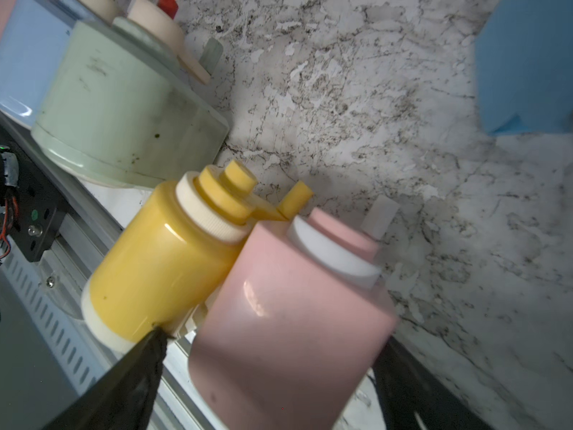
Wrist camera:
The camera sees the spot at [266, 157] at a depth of 16.4 centimeters.
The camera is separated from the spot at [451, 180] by 13.4 centimeters.
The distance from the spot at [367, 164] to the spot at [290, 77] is 7.5 centimeters.
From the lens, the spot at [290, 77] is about 16.1 centimeters away.
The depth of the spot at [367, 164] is 14.6 centimeters.
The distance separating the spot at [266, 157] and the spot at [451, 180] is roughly 10.7 centimeters.
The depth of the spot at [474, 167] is 13.2 centimeters.
